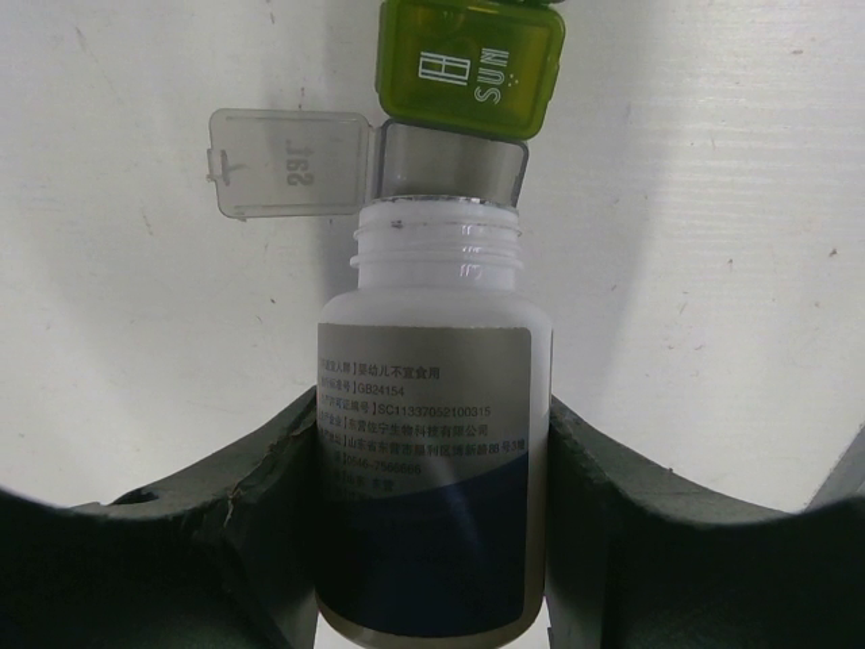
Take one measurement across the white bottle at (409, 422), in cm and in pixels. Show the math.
Real span ≈ 4.6 cm
Opposite edges: (319, 422), (547, 424)
Span in the image = sqrt((547 - 319)^2 + (424 - 422)^2) = 228 px
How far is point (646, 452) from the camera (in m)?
0.228
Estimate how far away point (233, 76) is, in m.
0.152
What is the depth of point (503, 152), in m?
0.136
